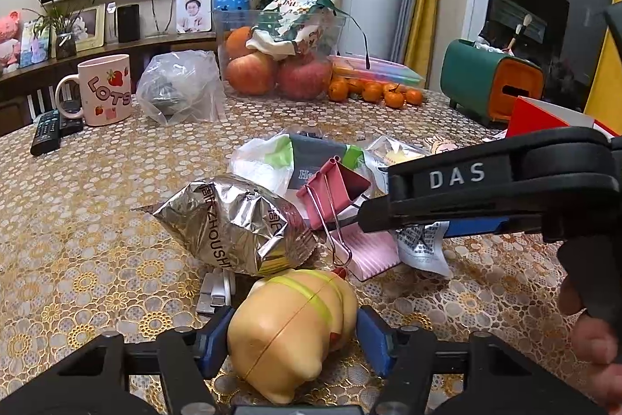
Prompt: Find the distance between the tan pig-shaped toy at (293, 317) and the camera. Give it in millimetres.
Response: 117 mm

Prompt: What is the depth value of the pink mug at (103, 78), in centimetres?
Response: 37.1 cm

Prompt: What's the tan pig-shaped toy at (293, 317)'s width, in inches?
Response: 1.5 in

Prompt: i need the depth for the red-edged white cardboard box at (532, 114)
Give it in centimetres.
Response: 27.6 cm

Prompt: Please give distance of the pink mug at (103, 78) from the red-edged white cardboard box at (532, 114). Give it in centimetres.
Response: 53.9 cm

